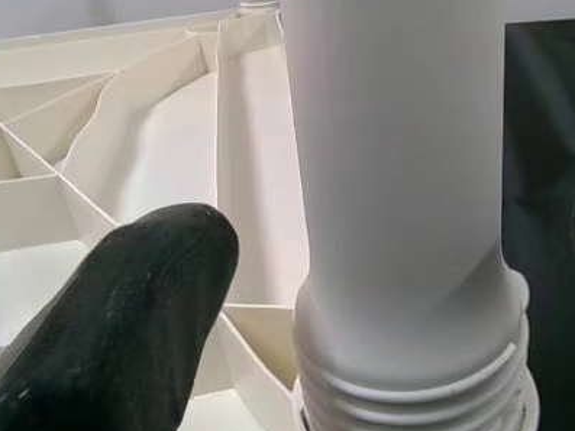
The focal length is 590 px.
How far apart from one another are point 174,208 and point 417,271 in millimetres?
38

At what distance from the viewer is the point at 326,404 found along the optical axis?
9.9cm

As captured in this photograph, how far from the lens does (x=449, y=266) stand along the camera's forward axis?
87 millimetres

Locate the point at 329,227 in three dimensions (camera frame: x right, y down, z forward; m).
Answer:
(0.007, 0.002, 0.090)

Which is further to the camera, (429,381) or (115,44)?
(115,44)

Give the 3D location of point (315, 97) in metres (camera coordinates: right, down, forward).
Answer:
(0.004, -0.016, 0.081)

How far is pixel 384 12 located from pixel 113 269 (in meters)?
0.045

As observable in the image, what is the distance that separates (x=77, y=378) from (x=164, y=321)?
0.015 metres

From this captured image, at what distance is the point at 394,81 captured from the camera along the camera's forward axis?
0.246 ft

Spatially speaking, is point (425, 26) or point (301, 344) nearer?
point (425, 26)

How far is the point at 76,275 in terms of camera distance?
7.4 cm

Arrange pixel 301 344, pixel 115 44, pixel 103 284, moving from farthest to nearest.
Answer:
pixel 115 44, pixel 301 344, pixel 103 284

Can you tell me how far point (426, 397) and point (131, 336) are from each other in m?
0.047

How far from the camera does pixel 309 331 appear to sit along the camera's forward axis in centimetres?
10.1

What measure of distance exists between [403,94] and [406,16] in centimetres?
1.0

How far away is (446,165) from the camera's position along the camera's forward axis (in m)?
0.082

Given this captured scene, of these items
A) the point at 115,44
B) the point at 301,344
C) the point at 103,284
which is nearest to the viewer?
the point at 103,284

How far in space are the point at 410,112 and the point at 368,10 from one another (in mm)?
15

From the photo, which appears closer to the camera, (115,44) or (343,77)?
(343,77)

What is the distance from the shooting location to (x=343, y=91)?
0.254ft

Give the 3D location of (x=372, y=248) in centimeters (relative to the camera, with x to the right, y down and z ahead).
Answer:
(1.3, 0.5, 8.8)

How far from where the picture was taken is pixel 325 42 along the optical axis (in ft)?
0.249

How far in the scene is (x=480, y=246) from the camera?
8.8cm
